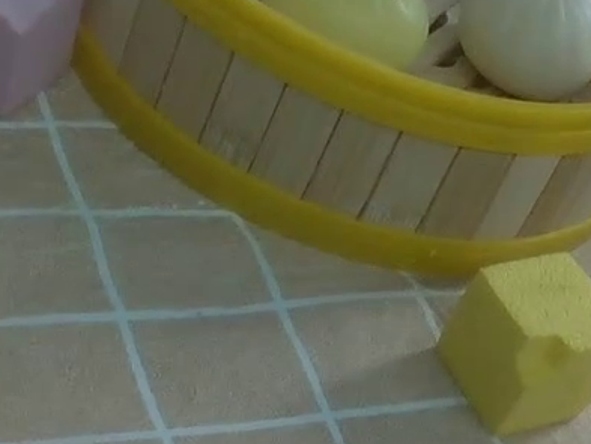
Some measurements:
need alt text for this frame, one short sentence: A round slatted wooden basket with yellow rims sits on a grid-lined surface near colored blocks.
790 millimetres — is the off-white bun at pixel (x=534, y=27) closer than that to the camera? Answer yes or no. Yes.
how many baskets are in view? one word One
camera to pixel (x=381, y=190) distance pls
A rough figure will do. 398 millimetres.
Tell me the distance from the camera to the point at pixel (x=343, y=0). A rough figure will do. 414 millimetres.
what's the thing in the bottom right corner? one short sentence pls It's a yellow block with a chipped edge.
